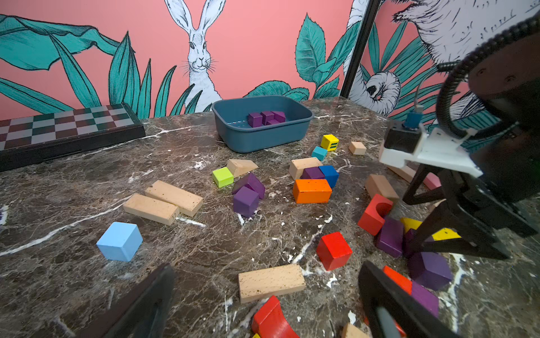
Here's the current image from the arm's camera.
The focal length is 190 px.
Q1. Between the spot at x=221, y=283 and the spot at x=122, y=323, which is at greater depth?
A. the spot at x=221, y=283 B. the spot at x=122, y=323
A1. A

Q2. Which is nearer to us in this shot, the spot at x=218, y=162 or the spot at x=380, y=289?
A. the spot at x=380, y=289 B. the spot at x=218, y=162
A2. A

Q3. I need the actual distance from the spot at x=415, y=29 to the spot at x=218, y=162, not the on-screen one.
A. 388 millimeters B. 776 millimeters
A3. B

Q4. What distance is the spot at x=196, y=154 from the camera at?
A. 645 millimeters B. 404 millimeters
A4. B

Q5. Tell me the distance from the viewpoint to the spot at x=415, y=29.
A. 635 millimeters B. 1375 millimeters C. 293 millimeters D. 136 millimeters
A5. A

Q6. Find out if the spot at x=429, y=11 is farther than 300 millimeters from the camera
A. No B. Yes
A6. B

